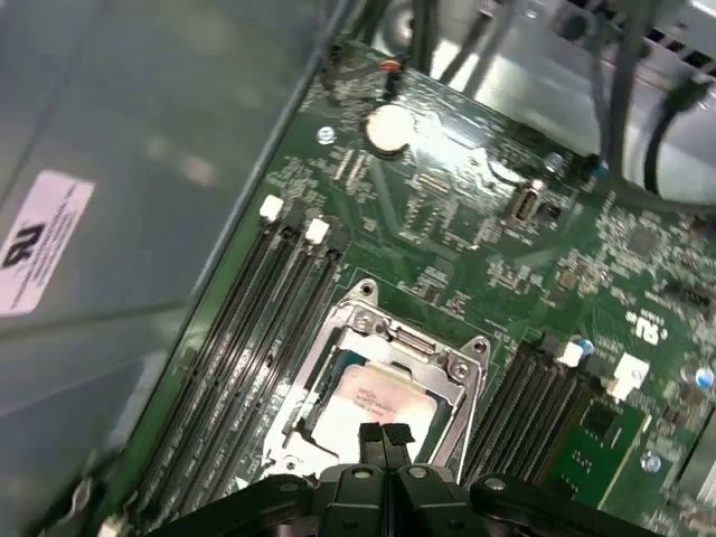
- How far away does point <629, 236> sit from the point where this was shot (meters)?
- 0.197 meters
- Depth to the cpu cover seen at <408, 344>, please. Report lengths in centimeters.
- 19.0 centimeters
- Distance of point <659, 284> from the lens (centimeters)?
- 19.7 centimeters
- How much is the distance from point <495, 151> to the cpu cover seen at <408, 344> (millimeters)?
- 93 millimeters
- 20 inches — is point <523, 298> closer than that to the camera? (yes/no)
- yes
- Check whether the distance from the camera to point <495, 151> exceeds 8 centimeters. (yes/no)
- yes
